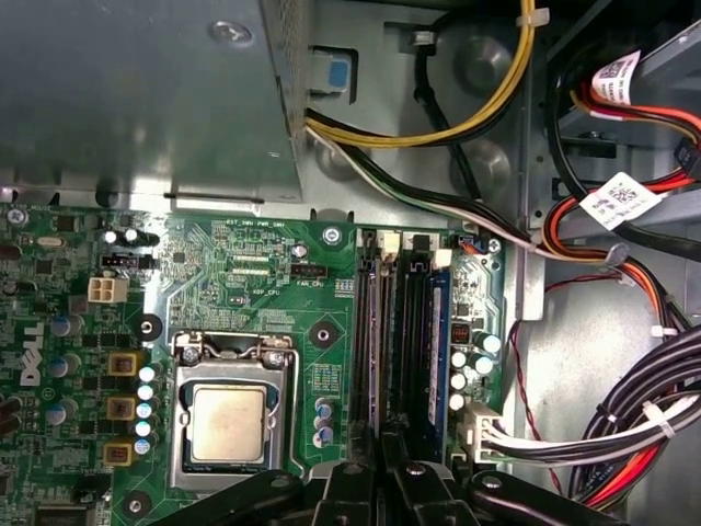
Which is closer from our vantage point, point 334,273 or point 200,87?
point 200,87

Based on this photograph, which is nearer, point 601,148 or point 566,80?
point 566,80

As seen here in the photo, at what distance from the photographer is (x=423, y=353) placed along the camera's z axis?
7.10 inches

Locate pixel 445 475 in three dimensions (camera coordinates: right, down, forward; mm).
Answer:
(23, 50, 105)

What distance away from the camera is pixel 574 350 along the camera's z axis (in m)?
0.214

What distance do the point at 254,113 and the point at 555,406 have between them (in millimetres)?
198

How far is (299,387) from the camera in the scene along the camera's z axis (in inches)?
7.39

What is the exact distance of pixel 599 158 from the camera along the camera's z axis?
20.6cm

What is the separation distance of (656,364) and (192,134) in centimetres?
16.5

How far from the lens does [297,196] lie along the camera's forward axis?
18.3 centimetres

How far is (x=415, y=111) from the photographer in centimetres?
20.7

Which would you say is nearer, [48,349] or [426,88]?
[48,349]

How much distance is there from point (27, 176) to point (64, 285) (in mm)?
46

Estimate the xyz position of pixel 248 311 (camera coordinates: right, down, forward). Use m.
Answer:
(-0.044, 0.018, 0.187)

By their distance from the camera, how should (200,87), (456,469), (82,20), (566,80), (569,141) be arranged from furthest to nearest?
(569,141), (456,469), (566,80), (200,87), (82,20)

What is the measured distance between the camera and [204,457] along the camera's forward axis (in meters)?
0.179

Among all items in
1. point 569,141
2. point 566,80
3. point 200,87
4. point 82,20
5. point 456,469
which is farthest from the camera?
point 569,141

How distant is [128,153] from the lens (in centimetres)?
13.0

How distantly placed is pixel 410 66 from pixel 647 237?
0.131m

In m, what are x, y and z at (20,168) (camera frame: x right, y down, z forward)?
(-0.119, -0.036, 0.155)

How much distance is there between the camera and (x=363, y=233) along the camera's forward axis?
0.621ft

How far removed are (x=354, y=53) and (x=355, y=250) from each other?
0.096m

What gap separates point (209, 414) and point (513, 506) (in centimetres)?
12.9
